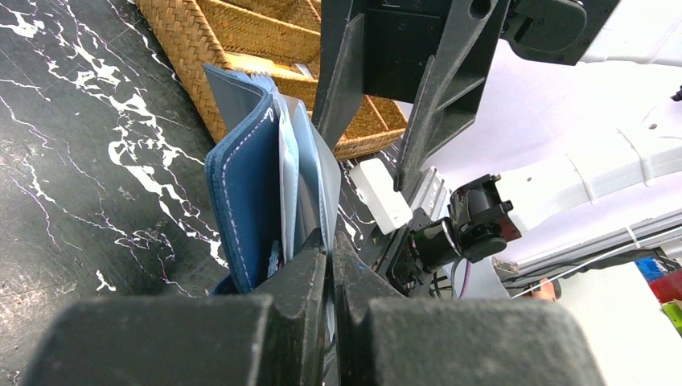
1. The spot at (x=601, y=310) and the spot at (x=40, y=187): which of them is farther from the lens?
The spot at (x=601, y=310)
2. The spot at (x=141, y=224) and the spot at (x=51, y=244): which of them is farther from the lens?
The spot at (x=141, y=224)
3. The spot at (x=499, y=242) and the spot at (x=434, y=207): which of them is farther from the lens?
The spot at (x=434, y=207)
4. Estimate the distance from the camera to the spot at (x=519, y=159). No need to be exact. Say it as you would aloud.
Sixty-eight centimetres
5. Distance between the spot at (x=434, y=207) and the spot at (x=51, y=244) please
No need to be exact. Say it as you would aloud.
Fifty-eight centimetres
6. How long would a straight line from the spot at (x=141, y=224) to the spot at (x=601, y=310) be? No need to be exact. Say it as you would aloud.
Three hundred two centimetres
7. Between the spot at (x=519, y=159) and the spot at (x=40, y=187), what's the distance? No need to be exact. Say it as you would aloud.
Seventy-two centimetres
